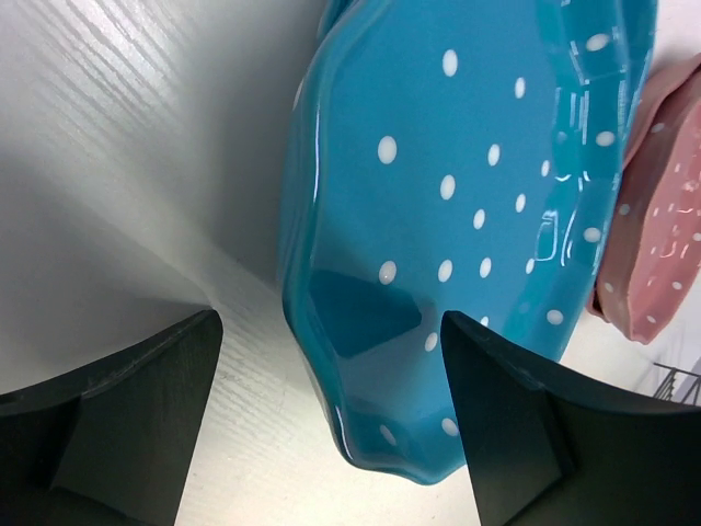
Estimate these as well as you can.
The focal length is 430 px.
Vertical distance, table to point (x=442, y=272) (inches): 0.7
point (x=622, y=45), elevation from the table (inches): 0.9
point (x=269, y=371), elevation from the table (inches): 0.0
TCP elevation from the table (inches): 0.9
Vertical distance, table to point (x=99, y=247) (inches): 0.0
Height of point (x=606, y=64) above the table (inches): 0.7
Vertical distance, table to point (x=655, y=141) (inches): 1.2
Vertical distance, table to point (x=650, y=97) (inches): 0.7
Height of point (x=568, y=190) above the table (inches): 0.7
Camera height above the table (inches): 5.1
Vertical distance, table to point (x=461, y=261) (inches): 0.6
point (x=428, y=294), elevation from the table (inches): 0.7
